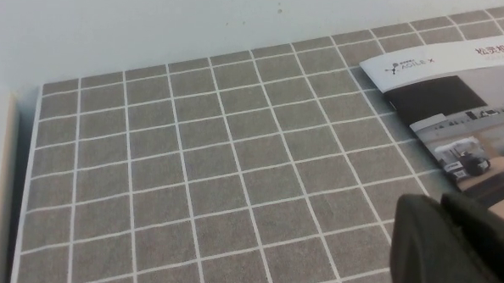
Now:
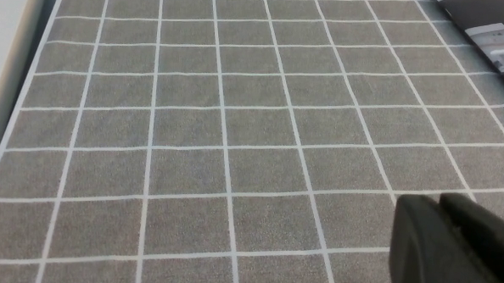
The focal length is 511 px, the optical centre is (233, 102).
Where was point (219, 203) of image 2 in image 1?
out of view
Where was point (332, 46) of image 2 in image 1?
[291, 162]
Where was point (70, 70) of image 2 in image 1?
[53, 243]
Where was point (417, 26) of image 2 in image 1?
[366, 123]
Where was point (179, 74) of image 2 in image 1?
[154, 227]
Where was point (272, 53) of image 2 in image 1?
[238, 183]
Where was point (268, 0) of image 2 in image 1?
[227, 116]
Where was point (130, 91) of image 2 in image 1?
[111, 256]
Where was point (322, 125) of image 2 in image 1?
[292, 264]
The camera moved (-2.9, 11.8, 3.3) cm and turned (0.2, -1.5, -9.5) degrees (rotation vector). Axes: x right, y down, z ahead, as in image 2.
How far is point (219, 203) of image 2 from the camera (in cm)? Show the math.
In image 1: out of view, so can't triangulate
Depth ≈ 31.0 cm
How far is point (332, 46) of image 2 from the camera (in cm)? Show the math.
In image 1: (291, 162)
Lens distortion: small
With the camera's turn undone = (291, 162) rotated by (-0.2, 1.5, 9.5) degrees = (294, 174)
Shift in y = 174 - 46 = 128 px
Pixels from centre = 174 - 102 = 72 px
Depth = (focal length × move down - pixels from centre × move ahead) / shift = (511 × 11.8 - 72 × 3.3) / 128 = (6029.8 - 237.6) / 128 = 5792.2 / 128 = 45.3 cm
